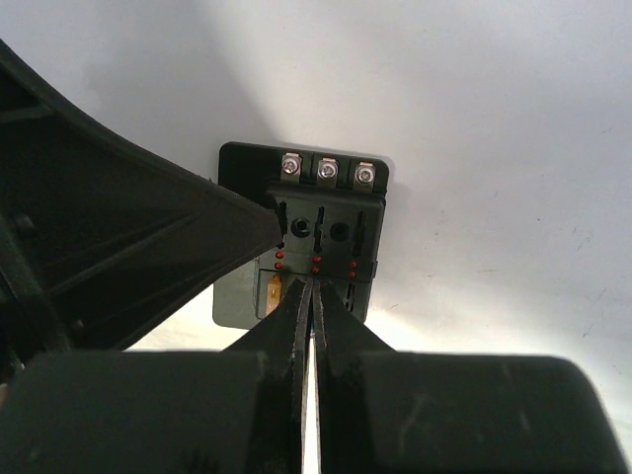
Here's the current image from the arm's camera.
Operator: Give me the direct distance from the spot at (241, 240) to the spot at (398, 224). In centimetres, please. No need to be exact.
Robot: Roughly 7 centimeters
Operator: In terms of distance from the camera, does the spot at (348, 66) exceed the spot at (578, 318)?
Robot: Nope
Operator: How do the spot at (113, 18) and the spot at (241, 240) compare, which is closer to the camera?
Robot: The spot at (241, 240)
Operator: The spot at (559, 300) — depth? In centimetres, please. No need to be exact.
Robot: Roughly 18 centimeters
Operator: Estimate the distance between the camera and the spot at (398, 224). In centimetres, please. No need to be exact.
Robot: Roughly 17 centimeters
